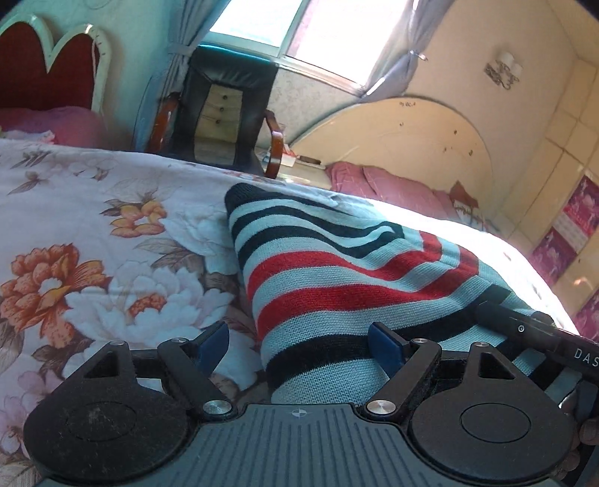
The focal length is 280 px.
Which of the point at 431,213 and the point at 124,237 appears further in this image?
the point at 431,213

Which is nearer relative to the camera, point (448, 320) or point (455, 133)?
point (448, 320)

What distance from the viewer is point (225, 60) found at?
3.460 ft

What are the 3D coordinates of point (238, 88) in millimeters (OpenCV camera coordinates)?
(-295, -832, 1163)

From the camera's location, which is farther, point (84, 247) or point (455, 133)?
point (455, 133)

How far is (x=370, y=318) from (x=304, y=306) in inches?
1.48

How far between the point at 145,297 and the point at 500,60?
7.833 feet

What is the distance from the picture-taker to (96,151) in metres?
0.264

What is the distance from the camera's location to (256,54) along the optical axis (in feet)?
3.888

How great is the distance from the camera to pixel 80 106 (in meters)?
0.961

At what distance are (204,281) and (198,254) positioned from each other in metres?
0.031

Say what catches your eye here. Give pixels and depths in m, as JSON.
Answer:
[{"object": "floral bedspread", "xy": [93, 239], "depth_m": 0.195}]

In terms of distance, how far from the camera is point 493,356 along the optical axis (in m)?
0.076

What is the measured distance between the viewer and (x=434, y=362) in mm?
84

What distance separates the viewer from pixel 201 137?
123.2cm

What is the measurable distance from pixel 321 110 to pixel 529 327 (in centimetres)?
160.7

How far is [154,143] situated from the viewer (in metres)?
0.912

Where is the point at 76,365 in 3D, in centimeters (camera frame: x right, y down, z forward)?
(-13.7, 6.5, 12.4)
